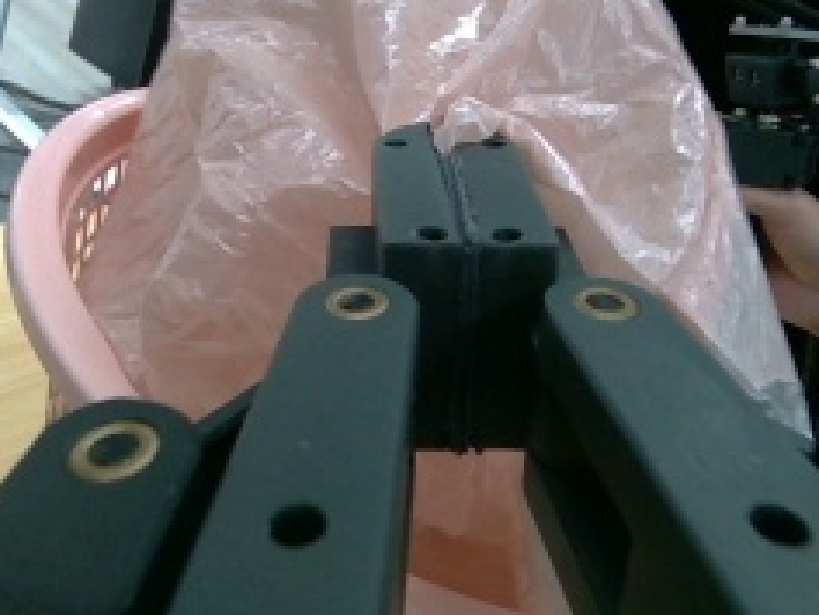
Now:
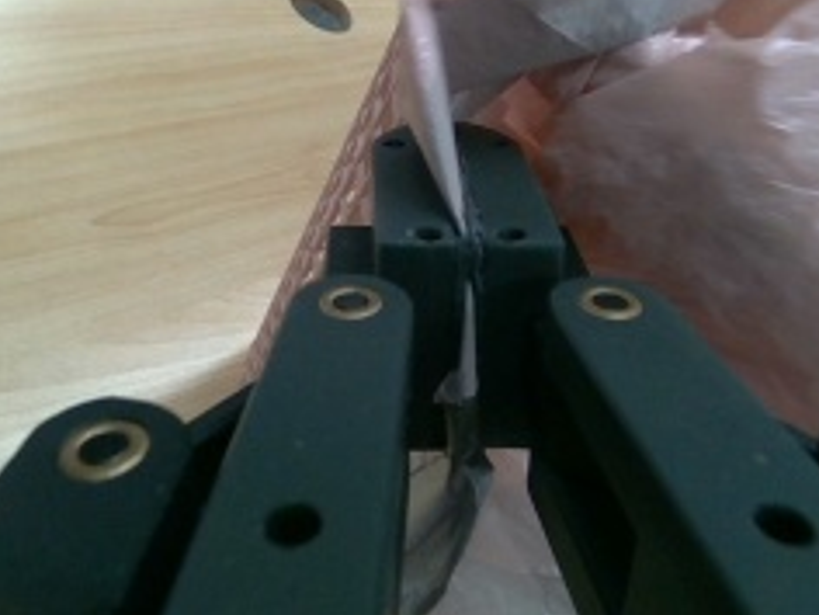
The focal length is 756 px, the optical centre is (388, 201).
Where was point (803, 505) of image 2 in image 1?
on the gripper
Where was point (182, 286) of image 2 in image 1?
out of view
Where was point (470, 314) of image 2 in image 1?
moved
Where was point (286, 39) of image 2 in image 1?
hidden
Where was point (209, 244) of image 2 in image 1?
hidden
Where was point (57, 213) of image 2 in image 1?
out of view
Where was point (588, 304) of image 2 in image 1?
on the gripper
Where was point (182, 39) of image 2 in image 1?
out of view
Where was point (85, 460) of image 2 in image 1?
on the gripper
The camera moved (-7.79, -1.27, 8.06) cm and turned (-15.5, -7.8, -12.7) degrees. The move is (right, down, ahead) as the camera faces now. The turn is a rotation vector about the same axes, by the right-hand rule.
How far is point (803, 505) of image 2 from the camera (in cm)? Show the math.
Same point in image 1: it moves with the camera, so can't triangulate
Depth ~ 5.2 cm
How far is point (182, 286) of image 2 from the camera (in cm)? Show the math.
Same point in image 1: out of view, so can't triangulate
Depth ~ 33.8 cm
